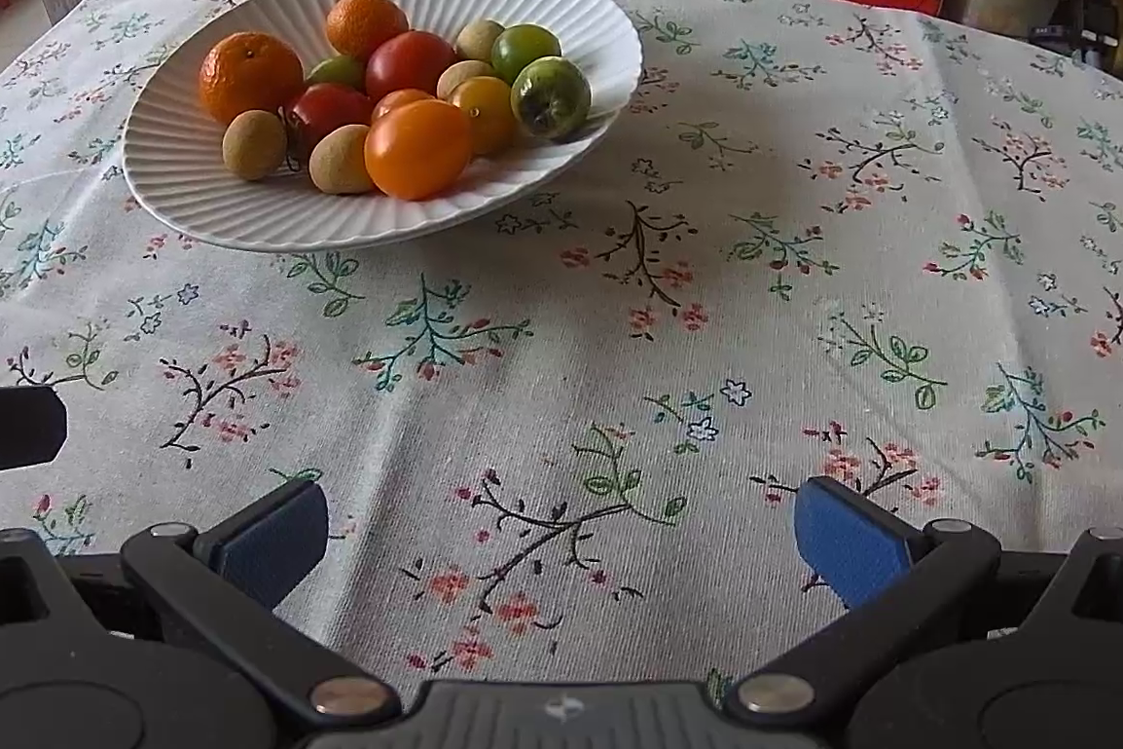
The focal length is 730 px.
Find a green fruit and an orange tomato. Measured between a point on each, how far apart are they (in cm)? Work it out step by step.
Green fruit: pixel (553, 99), depth ≈ 22.5 cm
Orange tomato: pixel (417, 147), depth ≈ 22.3 cm
Difference in the image plane ≈ 4.6 cm
Depth difference = 22.5 − 22.3 = 0.2 cm
Total distance = √(difference in the image plane² + depth difference²) = √(4.6² + 0.2²) = 4.6 cm
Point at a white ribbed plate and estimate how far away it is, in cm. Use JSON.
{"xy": [174, 169], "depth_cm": 24.0}
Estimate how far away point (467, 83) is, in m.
0.246
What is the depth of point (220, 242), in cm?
20.2
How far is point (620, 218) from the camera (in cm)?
25.9
